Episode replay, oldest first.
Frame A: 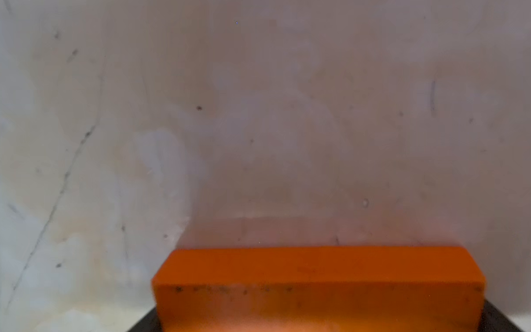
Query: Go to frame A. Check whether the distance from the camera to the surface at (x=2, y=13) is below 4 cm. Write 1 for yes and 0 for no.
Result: 0
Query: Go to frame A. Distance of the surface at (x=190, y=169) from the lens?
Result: 9.1 cm
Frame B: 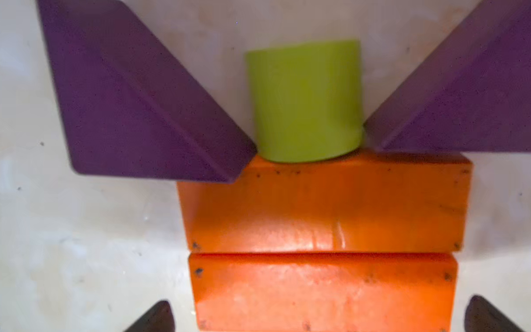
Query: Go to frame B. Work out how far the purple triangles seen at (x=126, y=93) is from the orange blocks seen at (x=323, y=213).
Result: 6.0 cm
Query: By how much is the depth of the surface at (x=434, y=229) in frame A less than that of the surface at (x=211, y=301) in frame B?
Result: 2.4 cm
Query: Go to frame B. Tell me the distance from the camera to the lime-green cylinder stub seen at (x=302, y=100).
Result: 8.0 cm
